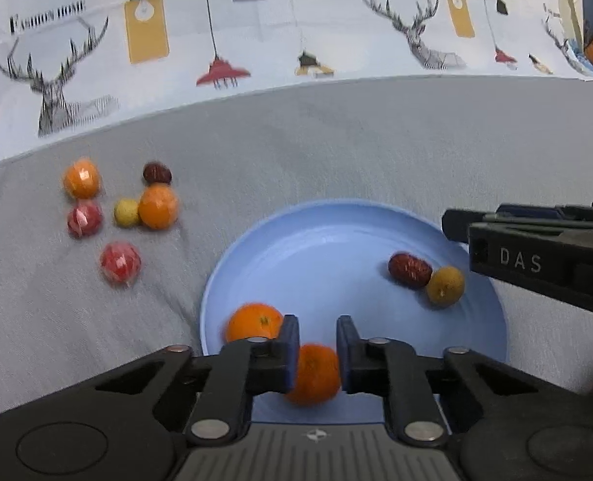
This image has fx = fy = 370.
Input: Estimate the distance from the camera to the spot at pixel (74,146). Answer in millimetres. Digits only.
Output: 377
Input: How far does the camera sit from the spot at pixel (260,231) in millimetres? Digits only.
Output: 263
Input: Which of the spot at pixel (110,349) and the spot at pixel (366,259) is at the front, depth-wise?
Output: spot at pixel (110,349)
